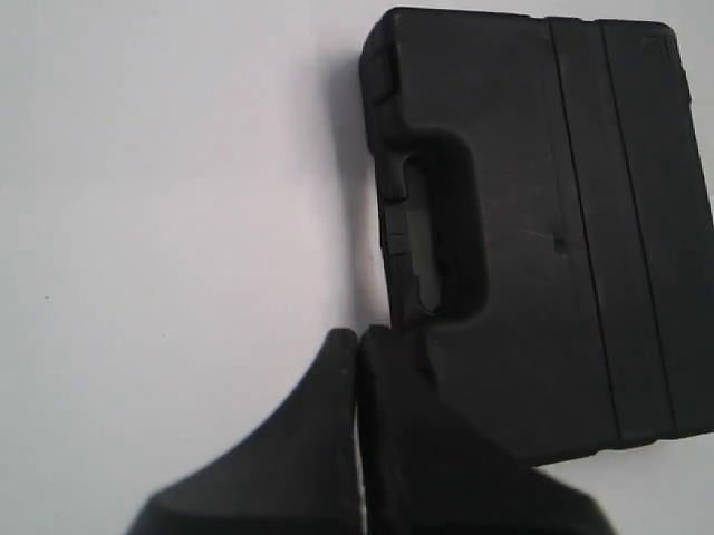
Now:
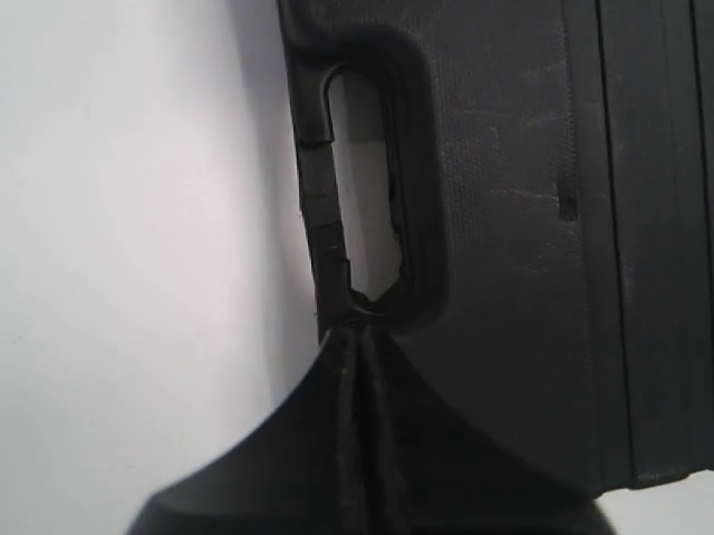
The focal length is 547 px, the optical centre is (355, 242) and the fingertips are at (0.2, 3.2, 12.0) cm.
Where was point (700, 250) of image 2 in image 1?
[642, 276]
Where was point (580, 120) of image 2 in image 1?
[563, 192]
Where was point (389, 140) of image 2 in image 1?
[434, 208]
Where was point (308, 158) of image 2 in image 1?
[389, 210]
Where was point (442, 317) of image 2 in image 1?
[482, 312]
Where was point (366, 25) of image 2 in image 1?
[434, 128]
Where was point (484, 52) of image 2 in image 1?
[505, 149]
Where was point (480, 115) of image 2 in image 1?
[503, 184]
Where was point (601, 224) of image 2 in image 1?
[581, 256]
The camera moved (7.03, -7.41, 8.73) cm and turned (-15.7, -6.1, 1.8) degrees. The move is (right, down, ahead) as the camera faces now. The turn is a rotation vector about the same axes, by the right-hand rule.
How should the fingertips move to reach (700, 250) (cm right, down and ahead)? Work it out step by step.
Same point in image 1: (642, 276)
Lens distortion: small
With the camera's turn undone = (642, 276) rotated by (15.7, 6.1, -1.8) degrees = (728, 110)
Shift in y = 110 - 250 = -140 px
Pixels from centre = 110 - 242 = -132 px
Depth = (focal length × move down - pixels from centre × move ahead) / shift = (547 × (-7.41) - (-132) × 8.73) / (-140) = (-4053.27 - (-1152.36)) / (-140) = -2900.91 / (-140) = 20.7 cm
Right of the camera ≈ 12.9 cm
Down from the camera ≈ 0.3 cm
From the fingertips = (right, down, depth) - fingertips = (12.9, 0.3, 20.7) - (0.2, 3.2, 12.0) = (12.7, -2.9, 8.7) cm
Between the fingers? no
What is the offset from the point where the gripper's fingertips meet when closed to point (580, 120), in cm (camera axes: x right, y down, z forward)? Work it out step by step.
Same point in image 1: (563, 192)
Lens distortion: small
With the camera's turn undone = (563, 192) rotated by (15.7, 6.1, -1.8) degrees = (646, 17)
Shift in y = 17 - 120 = -103 px
Pixels from centre = 17 - 242 = -225 px
Depth = (focal length × move down - pixels from centre × move ahead) / shift = (547 × (-7.41) - (-225) × 8.73) / (-103) = (-4053.27 - (-1964.25)) / (-103) = -2089.02 / (-103) = 20.3 cm
Right of the camera = (x - centre x) × depth / focal length = (580 - 355) × 20.3 / 547 = 8.4 cm
Down from the camera = (y - centre y) × depth / focal length = (120 - 242) × 20.3 / 547 = -4.5 cm
From the fingertips = (right, down, depth) - fingertips = (8.4, -4.5, 20.3) - (0.2, 3.2, 12.0) = (8.2, -7.7, 8.3) cm
Between the fingers? no
